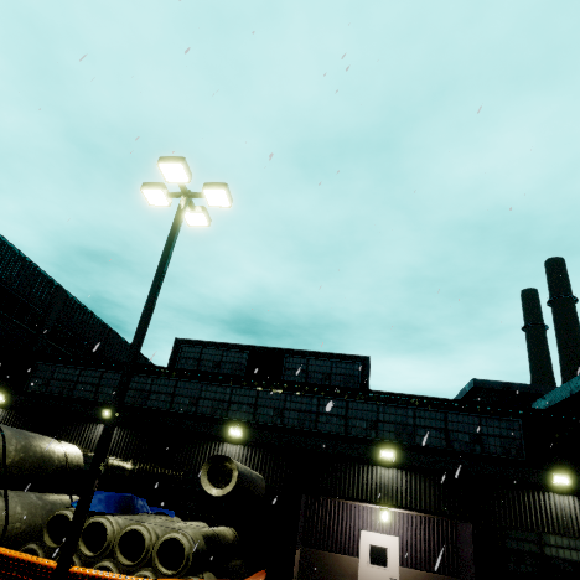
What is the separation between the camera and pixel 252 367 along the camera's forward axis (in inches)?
827

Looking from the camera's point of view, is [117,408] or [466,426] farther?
[466,426]

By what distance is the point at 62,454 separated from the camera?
13706mm

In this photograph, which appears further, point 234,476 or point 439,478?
point 439,478

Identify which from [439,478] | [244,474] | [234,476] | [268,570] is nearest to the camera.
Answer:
[234,476]

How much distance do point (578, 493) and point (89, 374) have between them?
2054 centimetres

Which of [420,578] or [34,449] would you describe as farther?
[420,578]

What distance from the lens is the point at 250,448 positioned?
52.7 ft

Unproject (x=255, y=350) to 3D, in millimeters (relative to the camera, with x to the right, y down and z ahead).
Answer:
(-1934, 3377, 21494)

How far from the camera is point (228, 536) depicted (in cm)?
1314

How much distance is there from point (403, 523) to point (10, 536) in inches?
542

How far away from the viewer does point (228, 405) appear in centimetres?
1720

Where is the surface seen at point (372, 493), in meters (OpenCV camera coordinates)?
(3.05, 7.73, 14.85)

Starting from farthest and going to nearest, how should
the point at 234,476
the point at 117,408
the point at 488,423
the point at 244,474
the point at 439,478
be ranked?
the point at 488,423 > the point at 439,478 > the point at 244,474 > the point at 234,476 > the point at 117,408

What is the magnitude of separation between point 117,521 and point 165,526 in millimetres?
1424

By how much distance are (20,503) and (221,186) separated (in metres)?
10.8

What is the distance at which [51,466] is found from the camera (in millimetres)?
12967

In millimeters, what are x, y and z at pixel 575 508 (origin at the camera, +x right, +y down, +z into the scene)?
(9834, 7641, 14095)

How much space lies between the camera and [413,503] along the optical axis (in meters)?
14.6

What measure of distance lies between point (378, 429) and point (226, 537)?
708cm

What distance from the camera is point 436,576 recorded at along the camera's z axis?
591 inches

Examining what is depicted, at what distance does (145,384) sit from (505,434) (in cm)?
1529

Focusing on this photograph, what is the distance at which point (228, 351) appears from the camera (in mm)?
21783
